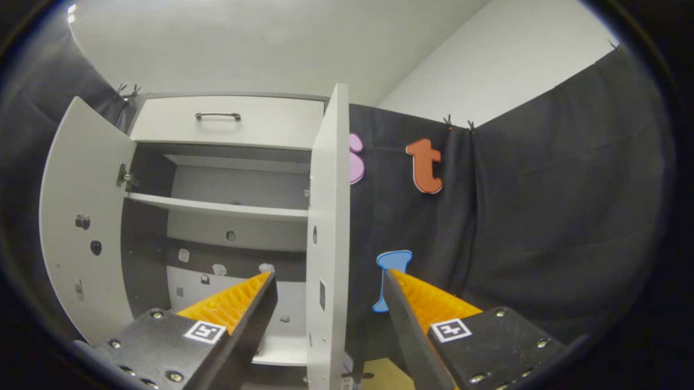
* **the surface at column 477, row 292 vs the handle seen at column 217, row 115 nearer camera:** handle seen at column 217, row 115
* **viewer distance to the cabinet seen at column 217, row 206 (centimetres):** 40.0
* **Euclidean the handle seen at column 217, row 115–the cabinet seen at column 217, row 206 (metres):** 0.233
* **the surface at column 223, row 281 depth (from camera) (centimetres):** 59.1
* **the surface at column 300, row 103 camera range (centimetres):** 47.4
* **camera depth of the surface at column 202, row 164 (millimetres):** 577
